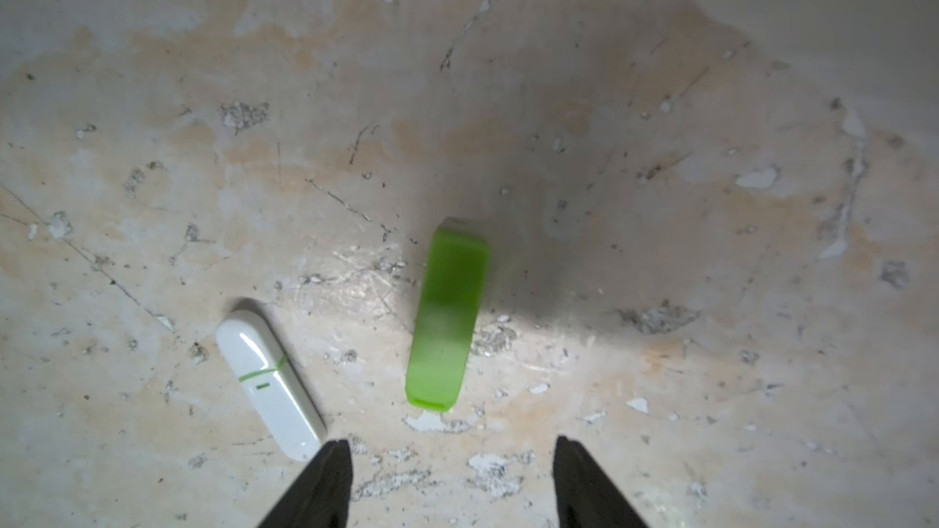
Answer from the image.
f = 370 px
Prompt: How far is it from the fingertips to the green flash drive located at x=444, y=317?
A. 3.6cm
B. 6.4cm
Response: A

